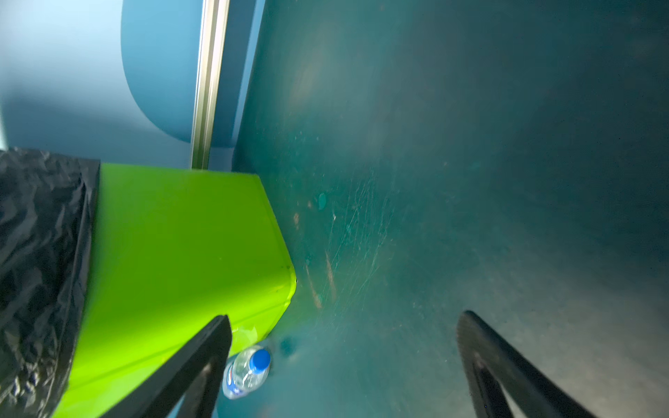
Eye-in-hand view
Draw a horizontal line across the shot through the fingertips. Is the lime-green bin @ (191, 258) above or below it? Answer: above
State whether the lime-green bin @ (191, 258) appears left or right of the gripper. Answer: left
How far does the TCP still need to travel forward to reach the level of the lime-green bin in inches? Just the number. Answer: 6.2
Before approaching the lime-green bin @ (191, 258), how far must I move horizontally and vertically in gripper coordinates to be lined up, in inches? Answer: left 6.6, down 4.1
